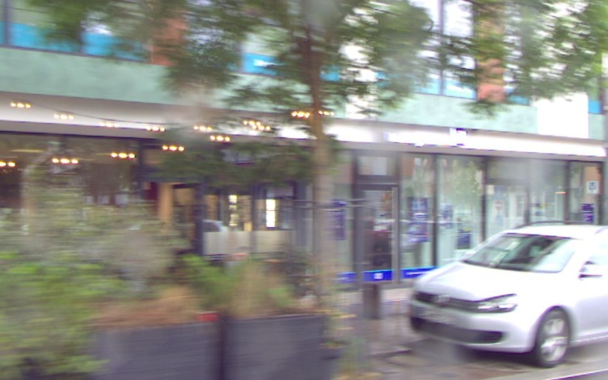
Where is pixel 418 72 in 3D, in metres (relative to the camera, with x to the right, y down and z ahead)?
(1.43, -1.44, 9.24)

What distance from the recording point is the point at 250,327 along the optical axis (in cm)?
556

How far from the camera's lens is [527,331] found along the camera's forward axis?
306 inches

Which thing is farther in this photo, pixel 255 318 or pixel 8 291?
pixel 255 318

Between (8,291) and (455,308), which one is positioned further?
(455,308)

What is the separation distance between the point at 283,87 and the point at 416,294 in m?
2.95

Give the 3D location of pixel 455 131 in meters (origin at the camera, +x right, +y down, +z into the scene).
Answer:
(3.13, -1.18, 15.24)

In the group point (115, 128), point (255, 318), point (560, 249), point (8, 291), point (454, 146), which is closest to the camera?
point (8, 291)

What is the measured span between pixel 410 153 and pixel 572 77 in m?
9.67

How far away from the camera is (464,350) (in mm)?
8083

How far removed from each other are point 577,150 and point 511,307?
38.9 ft

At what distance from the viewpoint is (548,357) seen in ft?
26.0

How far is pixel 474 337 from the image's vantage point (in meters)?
7.87

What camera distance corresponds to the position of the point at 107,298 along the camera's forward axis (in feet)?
17.3

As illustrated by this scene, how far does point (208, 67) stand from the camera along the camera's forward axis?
5.77m

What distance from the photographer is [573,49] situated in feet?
26.7

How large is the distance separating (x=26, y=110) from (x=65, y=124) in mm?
1232

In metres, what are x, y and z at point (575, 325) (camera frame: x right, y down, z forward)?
(3.01, 1.47, 8.24)

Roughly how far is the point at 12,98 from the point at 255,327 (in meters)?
5.90

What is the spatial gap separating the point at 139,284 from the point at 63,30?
8.09 feet

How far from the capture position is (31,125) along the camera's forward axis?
35.5 ft

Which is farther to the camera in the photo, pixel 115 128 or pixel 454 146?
pixel 454 146

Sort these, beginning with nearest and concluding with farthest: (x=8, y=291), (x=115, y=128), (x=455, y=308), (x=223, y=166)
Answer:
(x=8, y=291) → (x=455, y=308) → (x=223, y=166) → (x=115, y=128)
